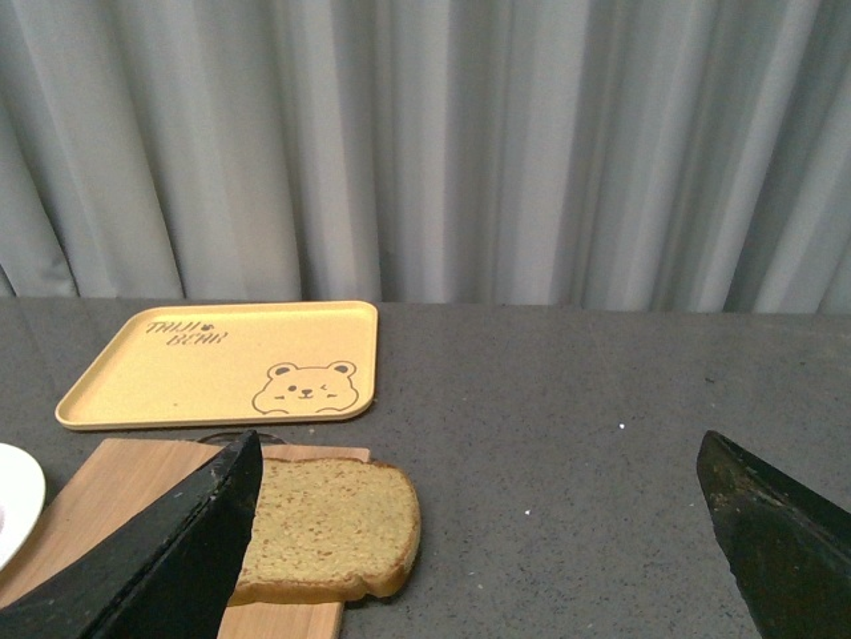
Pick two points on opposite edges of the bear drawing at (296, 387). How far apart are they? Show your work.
Real size ≈ 9.5 cm
Edges: (262, 389), (352, 386)
Size in pixels = √((352 - 262)² + (389 - 386)²) = 90 px
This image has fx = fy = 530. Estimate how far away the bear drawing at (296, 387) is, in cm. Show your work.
Distance from the camera = focal length × real size / size in pixels = 530 × 9.5 / 90 = 55.9 cm
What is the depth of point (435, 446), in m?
0.482
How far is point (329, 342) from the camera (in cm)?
64.0
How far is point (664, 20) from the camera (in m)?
0.556
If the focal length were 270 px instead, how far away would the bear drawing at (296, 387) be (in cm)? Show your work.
Distance from the camera = focal length × real size / size in pixels = 270 × 9.5 / 90 = 28.5 cm
